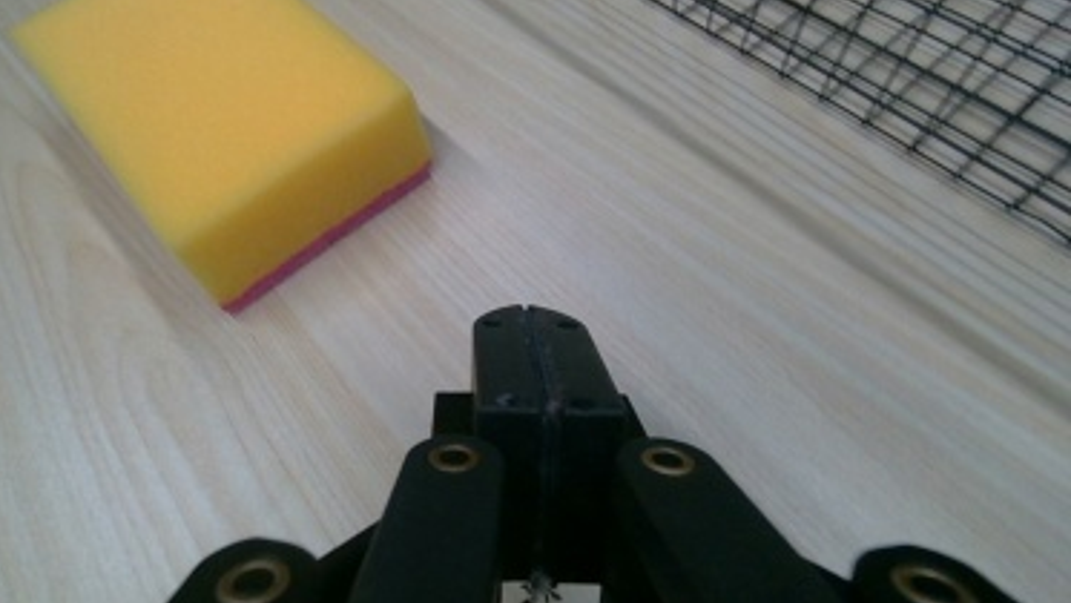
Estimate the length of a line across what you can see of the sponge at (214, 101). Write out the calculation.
Physical size ≈ 6.6 cm
Edges: (117, 175), (324, 20)
Size in the image = √((324 − 117)² + (175 − 20)²) = 259 px
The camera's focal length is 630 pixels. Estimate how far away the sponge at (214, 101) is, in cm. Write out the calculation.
Depth = focal length × physical size ÷ size in the image = 630 × 6.6 ÷ 259 = 16.1 cm
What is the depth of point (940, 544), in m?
0.120
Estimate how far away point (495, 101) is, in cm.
18.6
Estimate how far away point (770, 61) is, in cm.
18.2
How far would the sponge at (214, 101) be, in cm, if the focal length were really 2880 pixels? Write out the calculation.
Depth = focal length × physical size ÷ size in the image = 2880 × 6.6 ÷ 259 = 73.4 cm
